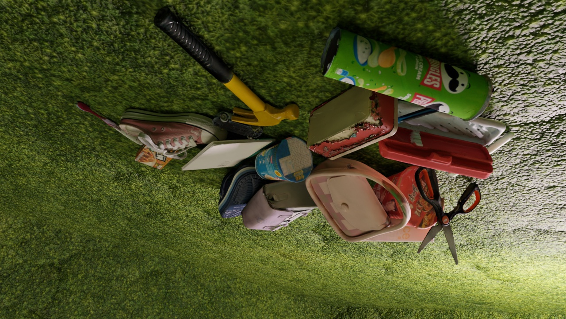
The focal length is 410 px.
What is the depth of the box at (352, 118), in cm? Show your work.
Opposite edges: (307, 141), (397, 103)
Actual size parallel to the image plane ≈ 16.9 cm
Size in the image = √((397 - 307)² + (141 - 103)²) = 98 px
Depth = focal length · actual size / size in the image = 410 · 16.9 / 98 = 70.7 cm
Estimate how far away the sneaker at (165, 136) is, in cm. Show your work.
Opposite edges: (117, 130), (225, 138)
Actual size parallel to the image plane ≈ 23.4 cm
Size in the image = √((225 - 117)² + (138 - 130)²) = 108 px
Depth = focal length · actual size / size in the image = 410 · 23.4 / 108 = 88.8 cm
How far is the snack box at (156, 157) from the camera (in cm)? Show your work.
Opposite edges: (137, 151), (165, 165)
Actual size parallel to the image plane ≈ 8.1 cm
Size in the image = √((165 - 137)² + (165 - 151)²) = 31 px
Depth = focal length · actual size / size in the image = 410 · 8.1 / 31 = 107.1 cm
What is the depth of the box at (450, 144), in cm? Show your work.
Opposite edges: (378, 143), (492, 167)
Actual size parallel to the image plane ≈ 20.3 cm
Size in the image = √((492 - 378)² + (167 - 143)²) = 116 px
Depth = focal length · actual size / size in the image = 410 · 20.3 / 116 = 71.8 cm
